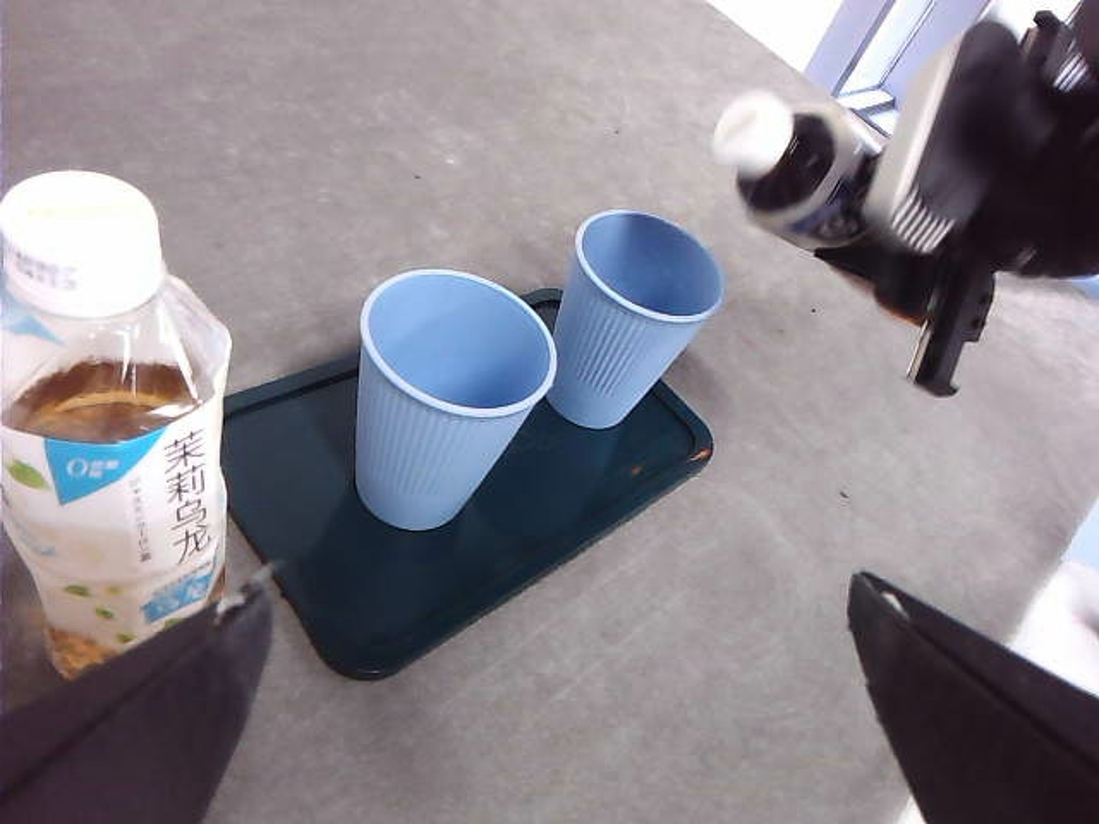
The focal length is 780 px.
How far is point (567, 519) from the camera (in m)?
0.412
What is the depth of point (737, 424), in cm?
50.6
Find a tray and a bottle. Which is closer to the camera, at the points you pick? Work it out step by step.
Tray: at (380, 593), depth ≈ 35.4 cm
Bottle: at (802, 163), depth ≈ 30.4 cm
Depths: 30.4 < 35.4
Answer: bottle
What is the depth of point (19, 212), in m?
0.159
